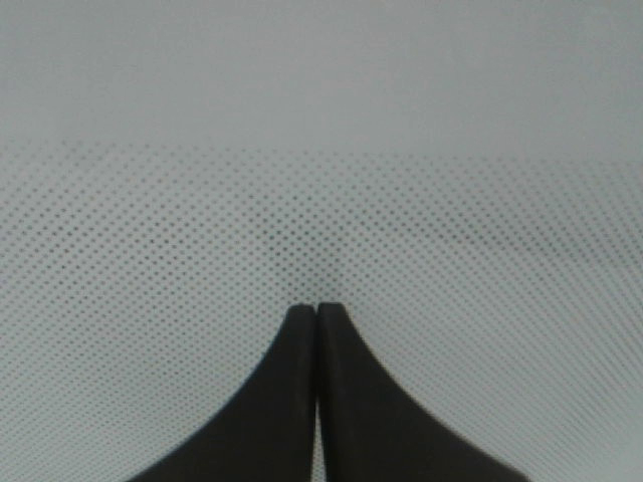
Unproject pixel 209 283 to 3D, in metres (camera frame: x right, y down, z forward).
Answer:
(-0.032, 0.019, 0.143)

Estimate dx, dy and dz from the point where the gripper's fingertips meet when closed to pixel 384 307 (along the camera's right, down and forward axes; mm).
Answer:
(19, -6, 21)

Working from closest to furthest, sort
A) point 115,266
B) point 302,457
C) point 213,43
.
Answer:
point 302,457, point 213,43, point 115,266

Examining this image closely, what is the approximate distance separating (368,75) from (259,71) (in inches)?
1.05

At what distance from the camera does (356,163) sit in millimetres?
131

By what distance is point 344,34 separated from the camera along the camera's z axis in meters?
0.119

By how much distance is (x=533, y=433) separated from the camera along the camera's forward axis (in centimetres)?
15.7

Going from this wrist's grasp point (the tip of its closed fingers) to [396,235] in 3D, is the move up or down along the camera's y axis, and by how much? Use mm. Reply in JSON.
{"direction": "up", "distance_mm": 27}

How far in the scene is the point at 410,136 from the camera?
5.08 inches

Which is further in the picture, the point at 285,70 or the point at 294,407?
the point at 285,70

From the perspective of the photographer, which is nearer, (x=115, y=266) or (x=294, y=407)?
(x=294, y=407)

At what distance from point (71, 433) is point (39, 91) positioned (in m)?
0.103

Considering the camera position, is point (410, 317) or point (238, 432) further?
point (410, 317)

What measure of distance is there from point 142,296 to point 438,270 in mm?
85

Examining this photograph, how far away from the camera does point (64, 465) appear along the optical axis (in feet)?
0.520

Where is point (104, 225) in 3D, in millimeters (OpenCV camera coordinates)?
(-59, 2, 138)

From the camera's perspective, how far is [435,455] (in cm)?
6.2

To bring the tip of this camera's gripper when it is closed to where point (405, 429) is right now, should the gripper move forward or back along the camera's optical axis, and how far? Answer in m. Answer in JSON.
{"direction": "back", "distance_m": 0.052}

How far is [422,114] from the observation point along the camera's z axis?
0.416 ft

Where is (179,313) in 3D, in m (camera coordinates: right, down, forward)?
(-0.041, 0.028, 0.146)

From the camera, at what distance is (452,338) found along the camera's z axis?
5.72 inches

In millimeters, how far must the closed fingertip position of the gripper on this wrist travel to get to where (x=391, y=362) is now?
37

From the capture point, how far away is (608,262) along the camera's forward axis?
138 millimetres

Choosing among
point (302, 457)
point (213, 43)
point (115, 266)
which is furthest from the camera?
point (115, 266)

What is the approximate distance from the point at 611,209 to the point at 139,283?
0.432 feet
